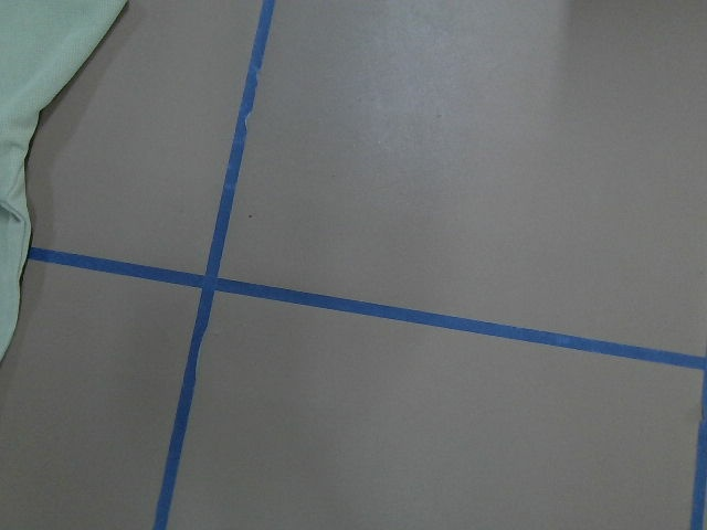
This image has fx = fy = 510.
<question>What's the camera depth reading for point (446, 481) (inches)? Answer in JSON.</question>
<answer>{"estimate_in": 15.3}</answer>
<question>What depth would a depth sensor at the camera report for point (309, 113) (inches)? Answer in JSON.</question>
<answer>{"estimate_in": 16.4}</answer>
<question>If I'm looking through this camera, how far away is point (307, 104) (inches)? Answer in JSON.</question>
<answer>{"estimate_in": 16.5}</answer>
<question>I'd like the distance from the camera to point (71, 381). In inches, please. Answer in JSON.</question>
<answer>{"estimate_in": 15.3}</answer>
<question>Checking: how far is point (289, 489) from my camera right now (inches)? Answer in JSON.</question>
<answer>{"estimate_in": 15.1}</answer>
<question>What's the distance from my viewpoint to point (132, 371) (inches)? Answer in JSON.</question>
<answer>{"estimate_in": 15.4}</answer>
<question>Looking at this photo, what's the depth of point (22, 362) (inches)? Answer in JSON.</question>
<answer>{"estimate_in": 15.3}</answer>
